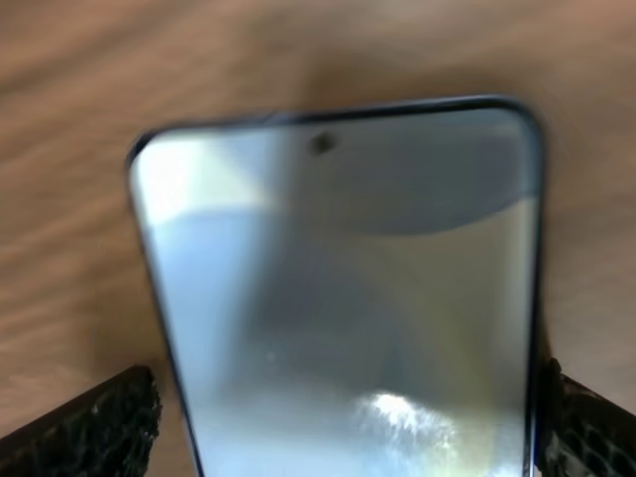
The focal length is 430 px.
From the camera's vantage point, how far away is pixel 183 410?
10.5 centimetres

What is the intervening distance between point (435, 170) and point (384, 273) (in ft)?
0.074

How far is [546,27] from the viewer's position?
73 millimetres

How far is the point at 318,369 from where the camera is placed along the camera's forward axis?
0.310 ft

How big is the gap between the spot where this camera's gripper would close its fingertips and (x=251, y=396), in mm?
22

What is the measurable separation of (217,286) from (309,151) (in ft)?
0.114

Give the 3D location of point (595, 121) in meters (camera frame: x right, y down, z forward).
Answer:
(0.052, -0.022, 0.076)

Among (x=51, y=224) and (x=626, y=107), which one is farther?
(x=51, y=224)

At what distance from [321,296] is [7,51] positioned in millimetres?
78

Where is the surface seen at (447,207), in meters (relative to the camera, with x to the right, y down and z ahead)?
(0.025, -0.006, 0.081)

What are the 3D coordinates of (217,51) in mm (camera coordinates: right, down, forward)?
(-19, -35, 82)

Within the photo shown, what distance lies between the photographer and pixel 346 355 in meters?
0.093

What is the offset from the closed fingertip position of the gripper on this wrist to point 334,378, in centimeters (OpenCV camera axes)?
(-0.2, -0.3, 0.0)

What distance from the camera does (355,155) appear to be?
8.2 centimetres

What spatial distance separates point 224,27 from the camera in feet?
0.266

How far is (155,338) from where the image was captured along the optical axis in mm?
103

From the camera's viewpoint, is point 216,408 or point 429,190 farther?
point 216,408

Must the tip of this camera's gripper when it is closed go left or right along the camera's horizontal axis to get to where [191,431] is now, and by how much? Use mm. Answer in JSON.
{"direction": "left", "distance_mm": 36}

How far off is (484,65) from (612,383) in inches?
2.94

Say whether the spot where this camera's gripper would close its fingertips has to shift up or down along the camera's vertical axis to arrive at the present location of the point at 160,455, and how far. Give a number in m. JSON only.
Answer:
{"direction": "down", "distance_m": 0.022}

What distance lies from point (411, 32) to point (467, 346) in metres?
0.063

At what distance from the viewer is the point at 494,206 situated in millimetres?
80

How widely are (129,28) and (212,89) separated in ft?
0.062

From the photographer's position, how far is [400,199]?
0.082 m
